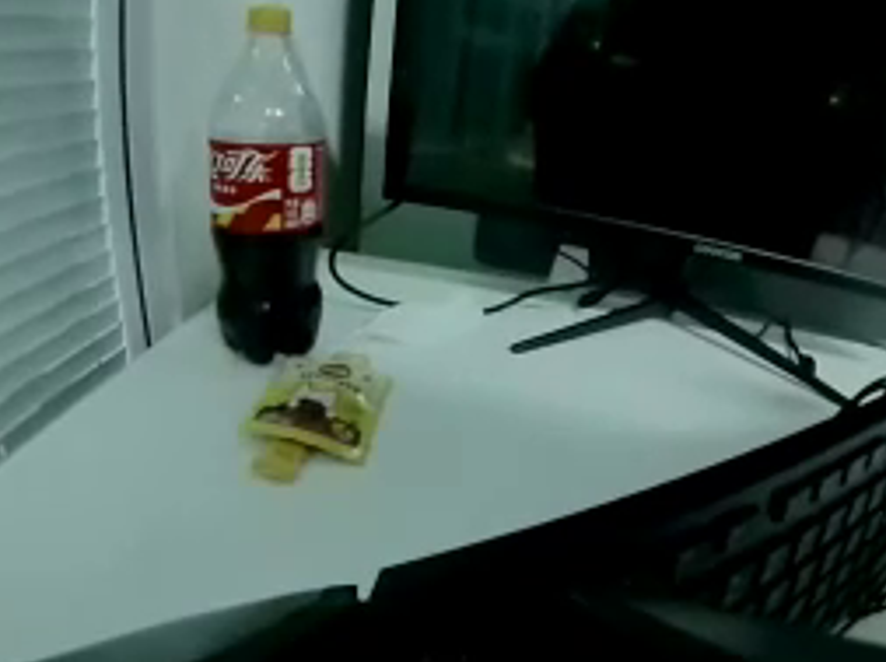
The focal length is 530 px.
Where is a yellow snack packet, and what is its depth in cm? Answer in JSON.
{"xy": [327, 404], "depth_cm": 33.5}
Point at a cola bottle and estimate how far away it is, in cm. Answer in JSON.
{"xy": [271, 141], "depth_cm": 32.5}
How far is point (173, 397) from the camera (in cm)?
34.3
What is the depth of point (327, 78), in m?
0.733
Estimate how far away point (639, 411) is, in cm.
39.5
